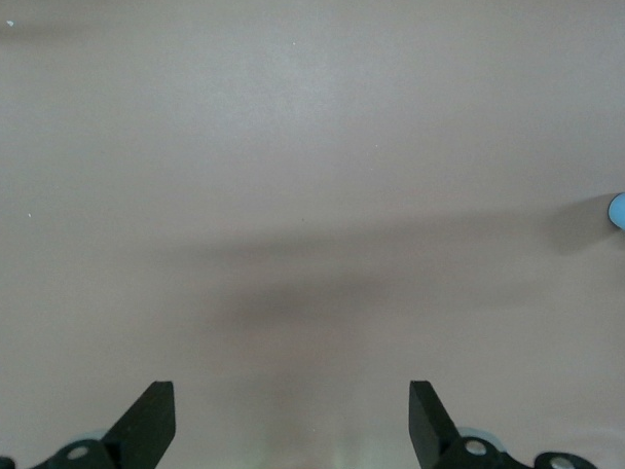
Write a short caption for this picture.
A robot gripper's open fingers hover over a mostly empty grey surface.
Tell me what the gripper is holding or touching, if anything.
The gripper isn't holding anything.
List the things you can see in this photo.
two black gripper fingers, a blue object, a plain grey surface
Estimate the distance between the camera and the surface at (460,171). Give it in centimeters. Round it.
Approximately 58 centimeters.
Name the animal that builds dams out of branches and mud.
the beaver
